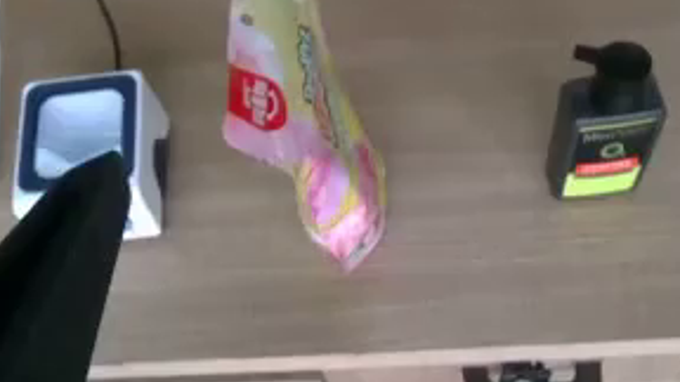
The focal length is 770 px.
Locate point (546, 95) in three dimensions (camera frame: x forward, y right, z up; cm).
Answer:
(61.6, 16.7, 7.6)

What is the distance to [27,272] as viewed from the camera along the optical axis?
9.7cm

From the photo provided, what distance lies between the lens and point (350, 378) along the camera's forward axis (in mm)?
611

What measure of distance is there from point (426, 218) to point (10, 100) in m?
0.375

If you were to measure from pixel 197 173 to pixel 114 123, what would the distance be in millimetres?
76

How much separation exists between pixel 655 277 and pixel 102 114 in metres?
0.411

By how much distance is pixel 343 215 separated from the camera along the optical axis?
1.538 feet

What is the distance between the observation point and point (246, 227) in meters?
0.579

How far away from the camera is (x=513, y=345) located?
20.19 inches

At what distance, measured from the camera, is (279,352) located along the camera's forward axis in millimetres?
524

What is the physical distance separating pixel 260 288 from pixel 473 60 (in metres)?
0.261

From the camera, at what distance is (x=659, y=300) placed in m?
0.518

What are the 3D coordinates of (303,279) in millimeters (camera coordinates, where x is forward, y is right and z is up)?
(552, -25, -64)

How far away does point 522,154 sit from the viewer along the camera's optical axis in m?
0.591

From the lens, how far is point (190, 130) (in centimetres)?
63.0

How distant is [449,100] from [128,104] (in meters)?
0.249

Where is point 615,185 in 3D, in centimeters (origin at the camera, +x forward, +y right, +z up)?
(55.4, 20.1, 0.4)

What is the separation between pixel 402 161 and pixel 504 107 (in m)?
0.096
